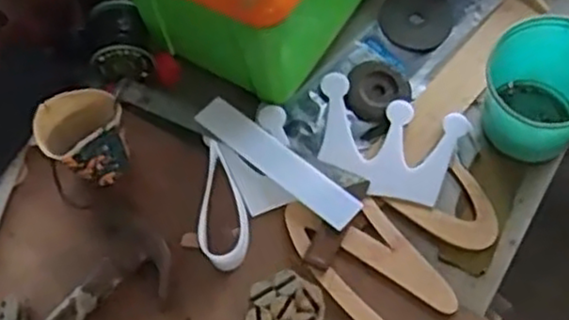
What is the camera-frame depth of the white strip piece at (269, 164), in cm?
75.2
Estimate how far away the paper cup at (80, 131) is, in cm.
72.0
